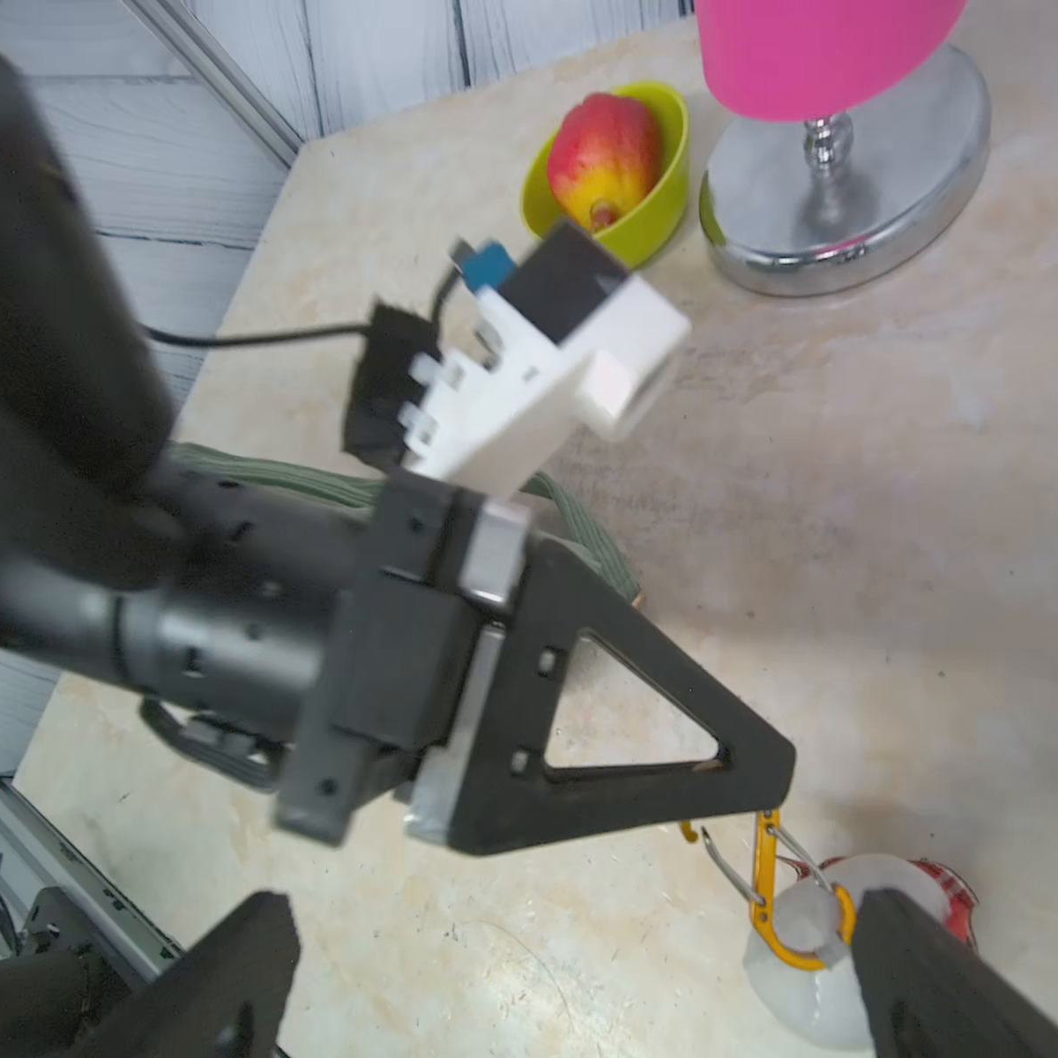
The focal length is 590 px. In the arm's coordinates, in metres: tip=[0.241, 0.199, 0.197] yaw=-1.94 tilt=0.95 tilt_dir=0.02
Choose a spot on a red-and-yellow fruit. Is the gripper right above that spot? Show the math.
Red-and-yellow fruit: at (608, 148)
Spot straight below the gripper: (781, 850)
Error right in the image ≈ -0.042 m
Error up in the image ≈ 0.333 m
Image right, in the arm's axes = (cos(yaw), sin(yaw)) = (cos(-1.94), sin(-1.94)) = (-0.361, -0.933)
Image up, in the arm's axes = (-sin(yaw), cos(yaw)) = (0.933, -0.361)
Move = error right * image right + error up * image up = -0.042 * (-0.361, -0.933) + 0.333 * (0.933, -0.361) = (0.326, -0.081) m
Goal = tip + move = (0.241, 0.199) + (0.326, -0.081) = (0.567, 0.118) m
Distance to move = sqrt(0.326^2 + (-0.081)^2) = 0.336 m
Lined up (within 0.02 m)? 0.336 >= 0.02, so no
